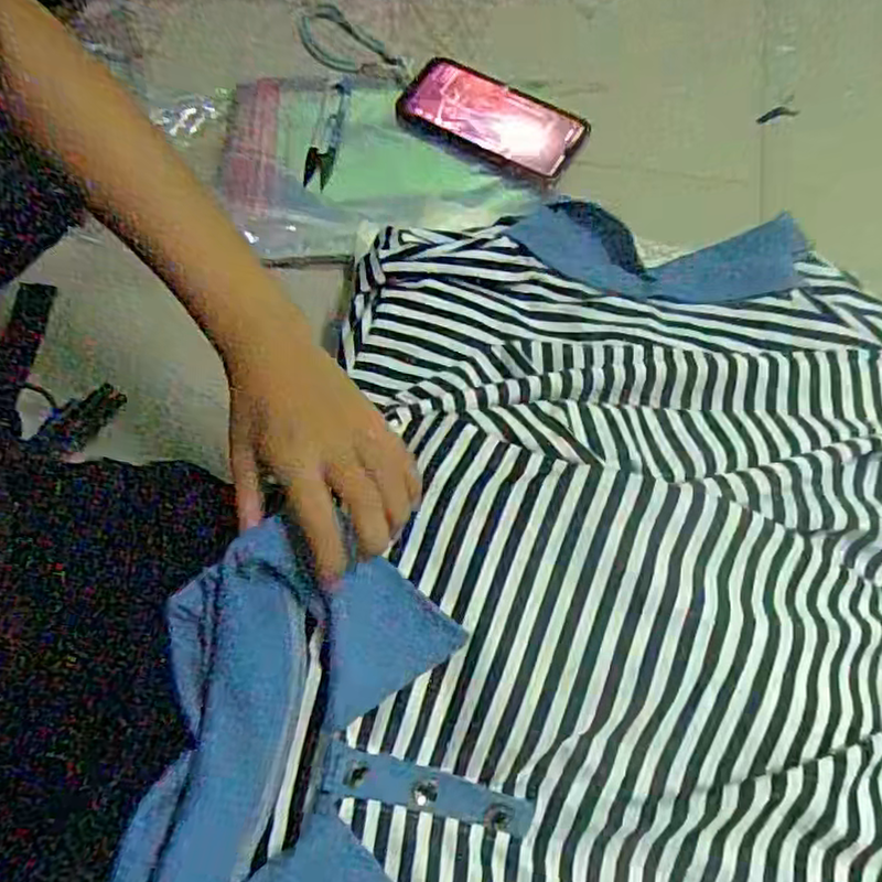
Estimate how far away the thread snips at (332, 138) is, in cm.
67.1
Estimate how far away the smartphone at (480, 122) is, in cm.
67.4
